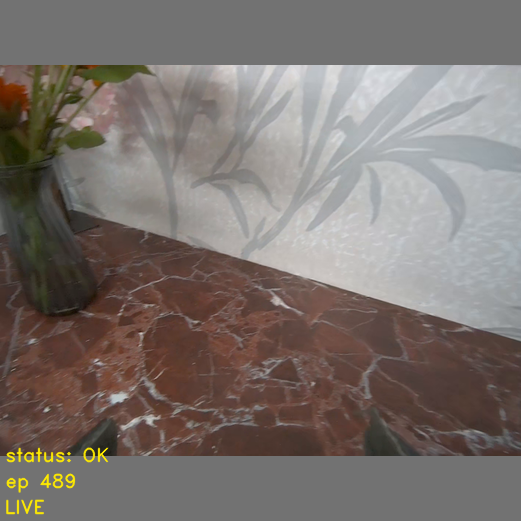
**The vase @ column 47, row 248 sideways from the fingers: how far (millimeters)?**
left: 284 millimeters

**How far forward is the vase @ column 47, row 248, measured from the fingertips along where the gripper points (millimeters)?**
285 millimeters

